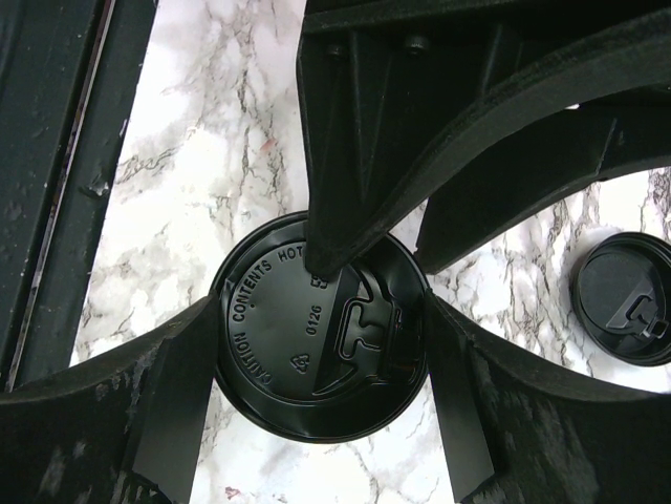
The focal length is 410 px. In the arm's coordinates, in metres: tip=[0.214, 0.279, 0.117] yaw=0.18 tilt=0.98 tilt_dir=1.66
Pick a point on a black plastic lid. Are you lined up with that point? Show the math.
Black plastic lid: at (621, 288)
Spot straight below the gripper: (321, 308)
Offset right in the image ≈ 0.229 m
Offset up in the image ≈ 0.007 m
Image right, in the arm's axes = (cos(yaw), sin(yaw)) = (cos(0.18), sin(0.18)) = (0.984, 0.179)
Image up, in the arm's axes = (-sin(yaw), cos(yaw)) = (-0.179, 0.984)
Move = offset right × image right + offset up × image up = 0.229 × (0.984, 0.179) + 0.007 × (-0.179, 0.984) = (0.224, 0.048) m
Target = tip + move = (0.214, 0.279) + (0.224, 0.048) = (0.438, 0.327) m
Distance to move = √(0.224² + 0.048²) = 0.229 m
Lined up (within 0.02 m)? 0.229 ≥ 0.02, so no
